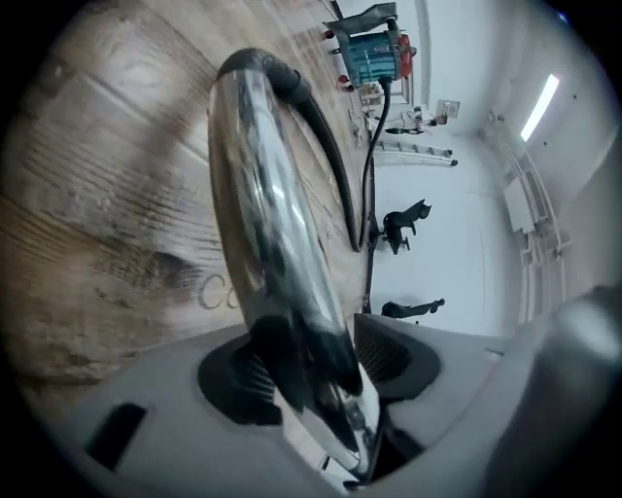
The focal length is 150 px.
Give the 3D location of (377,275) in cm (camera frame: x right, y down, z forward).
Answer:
(106.4, 47.0, 238.9)

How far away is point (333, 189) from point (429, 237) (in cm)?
260.0

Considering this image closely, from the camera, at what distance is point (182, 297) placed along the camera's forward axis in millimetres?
94

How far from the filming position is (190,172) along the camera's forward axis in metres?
0.093

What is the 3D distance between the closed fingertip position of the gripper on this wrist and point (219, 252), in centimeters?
11.3

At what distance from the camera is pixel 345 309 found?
0.648 meters

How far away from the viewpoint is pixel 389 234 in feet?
7.165

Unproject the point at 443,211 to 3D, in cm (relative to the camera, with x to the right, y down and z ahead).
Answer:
(237.1, -68.0, 218.0)

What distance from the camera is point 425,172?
2457mm

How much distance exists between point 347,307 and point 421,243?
2.297 m

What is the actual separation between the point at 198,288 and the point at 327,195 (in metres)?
0.361

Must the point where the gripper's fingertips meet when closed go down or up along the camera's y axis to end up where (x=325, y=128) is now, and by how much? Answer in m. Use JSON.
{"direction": "up", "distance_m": 0.357}

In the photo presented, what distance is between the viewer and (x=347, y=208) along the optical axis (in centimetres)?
55.5

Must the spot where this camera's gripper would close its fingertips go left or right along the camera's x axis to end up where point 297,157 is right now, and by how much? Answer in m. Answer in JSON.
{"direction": "left", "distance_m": 0.040}

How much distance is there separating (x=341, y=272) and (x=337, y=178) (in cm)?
34.0

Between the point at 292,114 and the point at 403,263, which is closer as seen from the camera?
the point at 292,114

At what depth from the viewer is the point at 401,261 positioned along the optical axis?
2293 mm

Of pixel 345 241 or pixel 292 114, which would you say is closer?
pixel 292 114

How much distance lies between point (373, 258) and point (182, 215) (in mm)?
2663

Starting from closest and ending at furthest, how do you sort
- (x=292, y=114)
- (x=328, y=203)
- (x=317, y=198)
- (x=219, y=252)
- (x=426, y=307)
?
(x=219, y=252), (x=292, y=114), (x=317, y=198), (x=328, y=203), (x=426, y=307)

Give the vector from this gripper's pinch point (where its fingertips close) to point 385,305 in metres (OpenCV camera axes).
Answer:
(1.009, 0.784, 1.838)

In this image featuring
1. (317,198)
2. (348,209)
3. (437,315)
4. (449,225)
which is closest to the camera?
(317,198)

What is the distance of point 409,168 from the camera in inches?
102.69

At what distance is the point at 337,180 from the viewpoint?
1.530 feet

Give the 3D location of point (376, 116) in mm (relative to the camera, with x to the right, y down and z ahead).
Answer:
(789, -1701, 1439)

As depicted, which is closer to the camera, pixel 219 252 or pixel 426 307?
pixel 219 252

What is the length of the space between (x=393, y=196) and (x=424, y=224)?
0.793m
